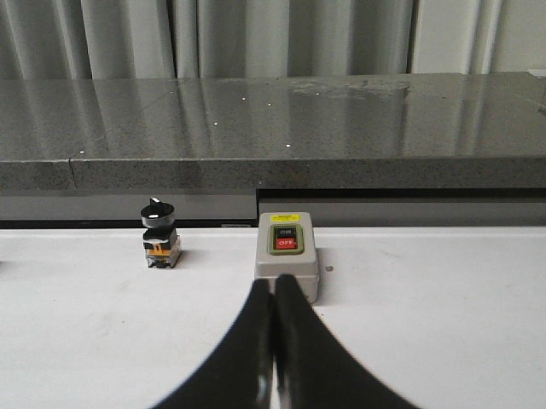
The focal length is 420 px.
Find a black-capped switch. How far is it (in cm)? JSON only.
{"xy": [160, 234], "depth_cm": 44.6}
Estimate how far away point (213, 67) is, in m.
1.09
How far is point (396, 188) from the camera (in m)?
0.51
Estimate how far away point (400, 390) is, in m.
0.31
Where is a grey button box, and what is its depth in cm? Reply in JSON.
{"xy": [288, 262], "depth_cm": 38.2}
